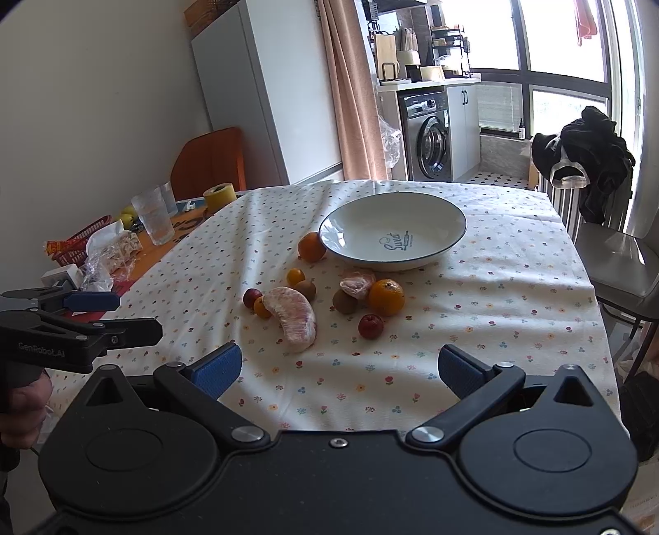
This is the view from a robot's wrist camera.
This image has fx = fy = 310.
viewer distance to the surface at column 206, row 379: 0.095 m
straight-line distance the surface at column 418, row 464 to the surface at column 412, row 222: 0.444 m
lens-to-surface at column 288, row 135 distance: 1.146 m
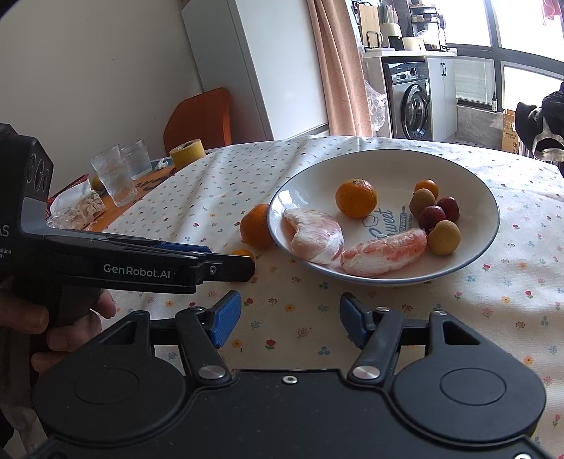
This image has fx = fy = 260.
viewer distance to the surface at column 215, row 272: 0.154 m
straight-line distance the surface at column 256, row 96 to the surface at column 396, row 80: 0.976 m
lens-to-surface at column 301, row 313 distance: 0.184 m
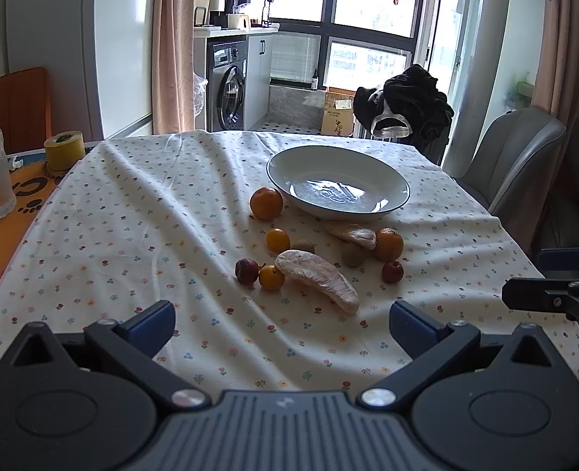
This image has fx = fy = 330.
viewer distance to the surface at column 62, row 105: 0.871 m
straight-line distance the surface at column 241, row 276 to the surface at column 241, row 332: 0.059 m
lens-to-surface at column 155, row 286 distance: 0.303 m
